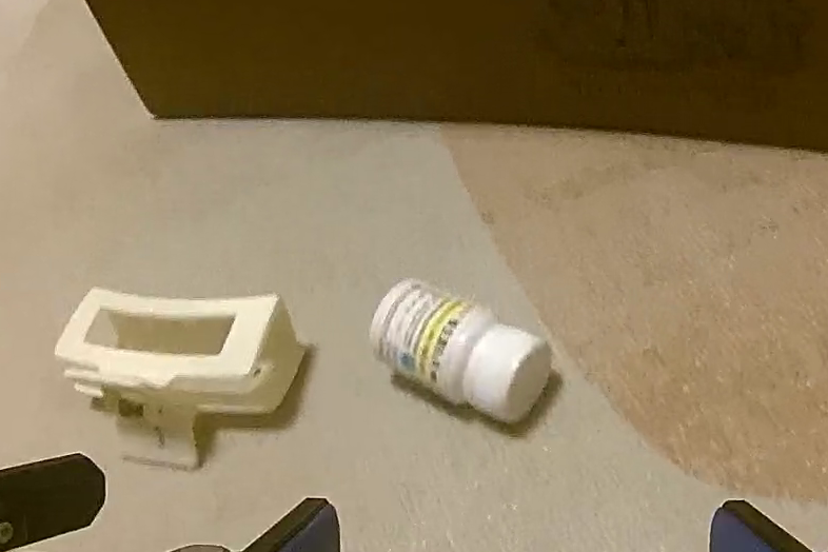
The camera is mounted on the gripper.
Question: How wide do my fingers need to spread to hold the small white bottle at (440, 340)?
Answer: Around 2.6 cm, I'd say.

